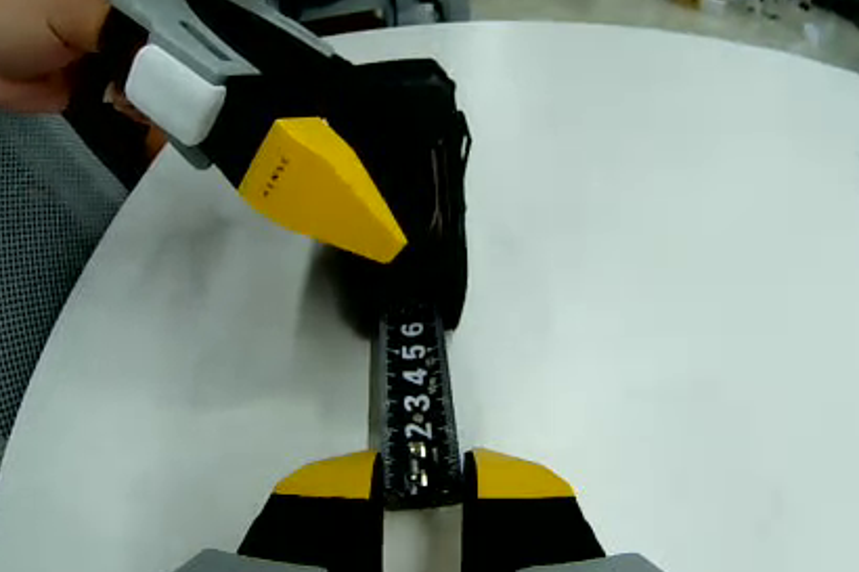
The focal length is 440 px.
The real-world width of the tape measure is close to 0.021 metres.
